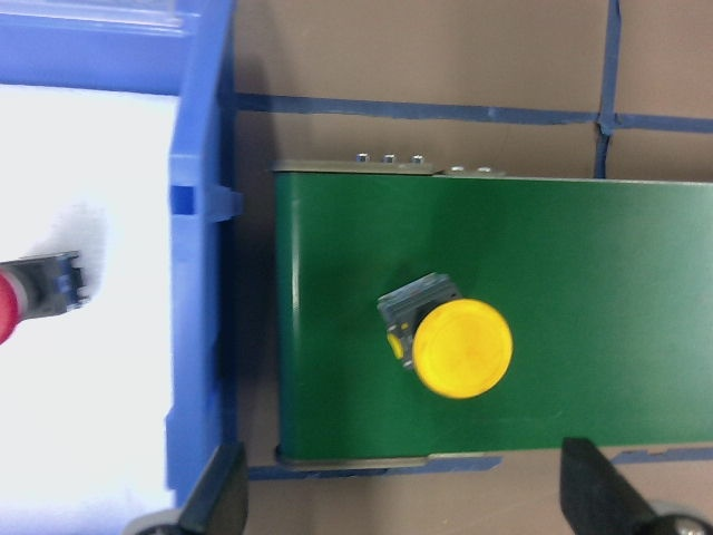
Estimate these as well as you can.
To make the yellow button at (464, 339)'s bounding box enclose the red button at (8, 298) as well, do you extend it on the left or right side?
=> Left
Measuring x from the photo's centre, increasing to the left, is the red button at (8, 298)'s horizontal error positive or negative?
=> Positive
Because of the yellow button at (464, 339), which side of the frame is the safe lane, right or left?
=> Left
